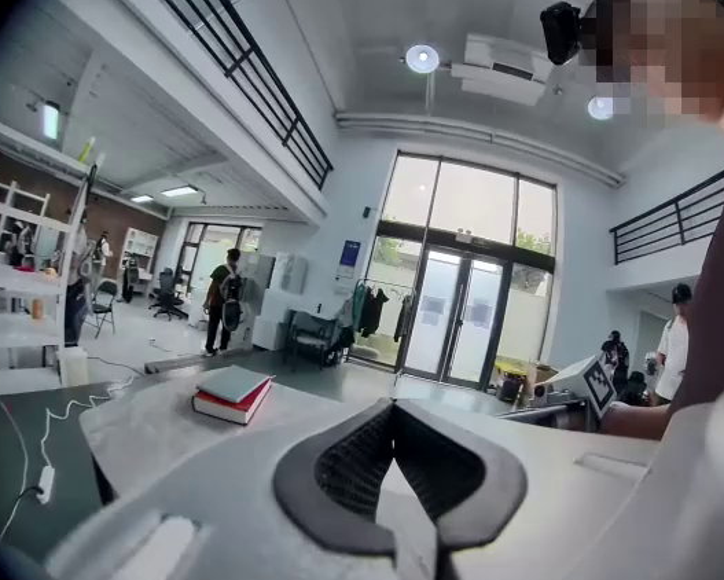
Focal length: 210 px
From the camera's viewpoint, the farther of the books near 232,396 and the spot at 210,320 is the spot at 210,320.
The segment joining the books near 232,396 and the spot at 447,314 has a length of 3.52 m.
The depth of the spot at 447,314 is 3.48 m.
